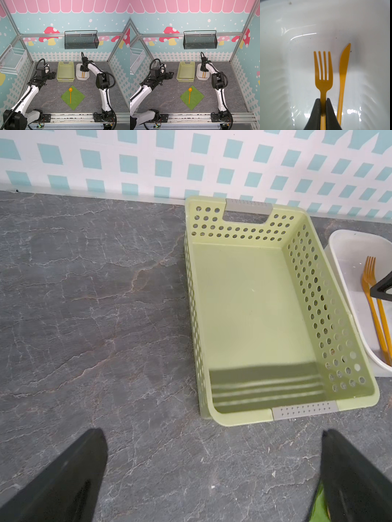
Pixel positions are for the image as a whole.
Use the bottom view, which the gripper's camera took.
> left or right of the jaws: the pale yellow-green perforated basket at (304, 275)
Right, as far as I can tell.
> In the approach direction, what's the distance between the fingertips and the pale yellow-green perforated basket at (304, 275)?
32.4 centimeters forward.
